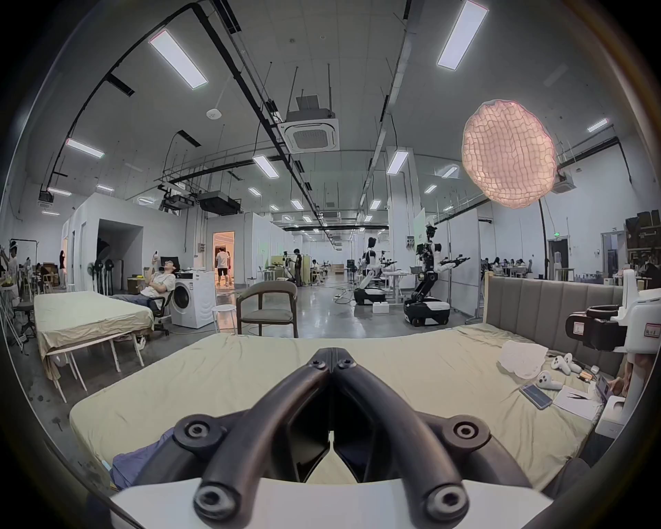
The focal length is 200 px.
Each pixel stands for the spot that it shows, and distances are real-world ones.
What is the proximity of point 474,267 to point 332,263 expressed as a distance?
5.873 meters

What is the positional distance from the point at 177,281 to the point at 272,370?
8.603 ft

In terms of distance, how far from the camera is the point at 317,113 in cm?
268.2

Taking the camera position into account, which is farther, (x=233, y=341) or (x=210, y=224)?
(x=210, y=224)

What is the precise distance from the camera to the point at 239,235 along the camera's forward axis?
23.096 ft

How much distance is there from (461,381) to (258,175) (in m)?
8.593

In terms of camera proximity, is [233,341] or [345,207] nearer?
[233,341]

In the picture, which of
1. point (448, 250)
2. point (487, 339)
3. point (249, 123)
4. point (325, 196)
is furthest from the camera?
point (325, 196)

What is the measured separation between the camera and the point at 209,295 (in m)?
2.709

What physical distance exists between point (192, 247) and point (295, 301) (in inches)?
275.25

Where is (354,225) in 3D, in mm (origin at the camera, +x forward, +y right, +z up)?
(8132, 998, 1694)

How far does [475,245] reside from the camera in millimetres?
2512

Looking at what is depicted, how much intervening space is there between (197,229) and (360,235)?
6.802 meters

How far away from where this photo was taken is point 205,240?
7140 mm

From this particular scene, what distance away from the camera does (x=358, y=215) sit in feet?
27.434

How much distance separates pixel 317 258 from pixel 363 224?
2450mm

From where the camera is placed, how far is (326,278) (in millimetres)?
7796

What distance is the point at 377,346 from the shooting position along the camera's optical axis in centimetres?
101.8

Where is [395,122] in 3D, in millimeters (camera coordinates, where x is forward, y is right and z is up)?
(4655, 1940, 4280)

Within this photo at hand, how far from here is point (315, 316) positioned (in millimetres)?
3635

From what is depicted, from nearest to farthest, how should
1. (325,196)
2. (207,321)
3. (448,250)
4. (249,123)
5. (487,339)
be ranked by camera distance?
(487,339)
(207,321)
(448,250)
(249,123)
(325,196)

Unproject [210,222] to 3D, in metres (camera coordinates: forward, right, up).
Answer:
(7.189, -5.149, 1.821)

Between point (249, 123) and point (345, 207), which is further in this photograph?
point (345, 207)
